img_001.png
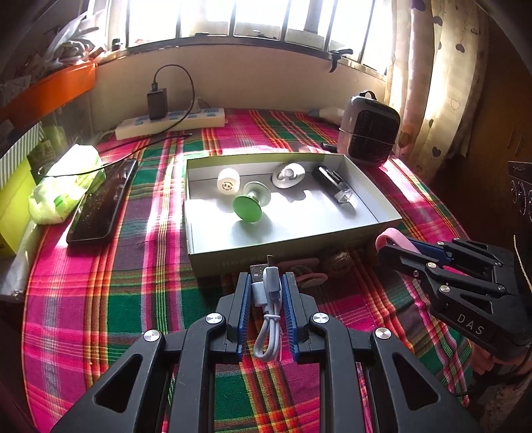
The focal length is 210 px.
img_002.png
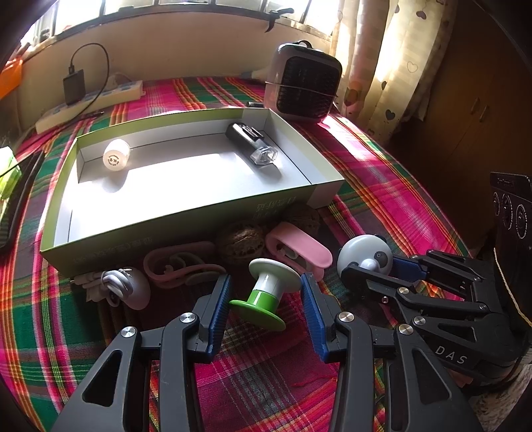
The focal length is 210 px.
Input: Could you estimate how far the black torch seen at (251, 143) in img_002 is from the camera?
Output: 7.9 in
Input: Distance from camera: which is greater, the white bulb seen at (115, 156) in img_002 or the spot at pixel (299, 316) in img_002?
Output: the white bulb seen at (115, 156) in img_002
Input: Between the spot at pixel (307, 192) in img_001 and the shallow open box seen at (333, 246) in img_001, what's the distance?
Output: 4.3 in
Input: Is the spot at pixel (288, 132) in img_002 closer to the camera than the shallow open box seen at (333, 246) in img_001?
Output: nope
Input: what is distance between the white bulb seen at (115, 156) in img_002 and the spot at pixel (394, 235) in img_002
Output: 12.0 in
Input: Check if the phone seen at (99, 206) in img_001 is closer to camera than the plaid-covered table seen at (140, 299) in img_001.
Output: nope
